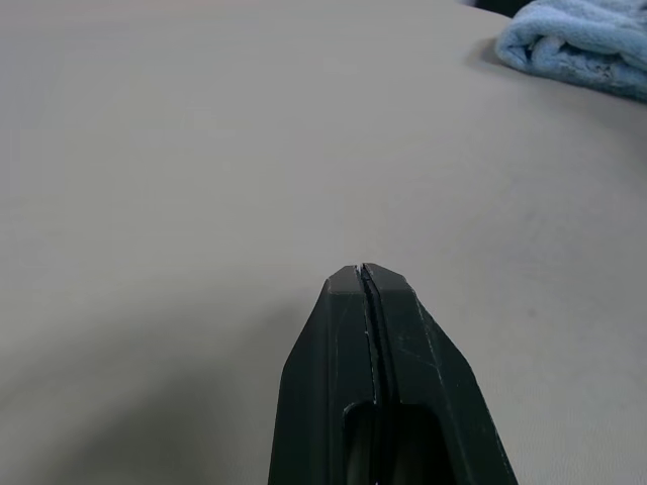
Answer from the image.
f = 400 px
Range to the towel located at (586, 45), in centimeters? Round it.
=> 35cm
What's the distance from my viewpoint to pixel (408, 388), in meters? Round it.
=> 0.06m
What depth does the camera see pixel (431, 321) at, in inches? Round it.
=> 3in
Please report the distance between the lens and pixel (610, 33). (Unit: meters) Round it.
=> 0.34m
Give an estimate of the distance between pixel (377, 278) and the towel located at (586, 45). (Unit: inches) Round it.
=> 16in
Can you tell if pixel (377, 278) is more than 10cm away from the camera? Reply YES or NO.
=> NO
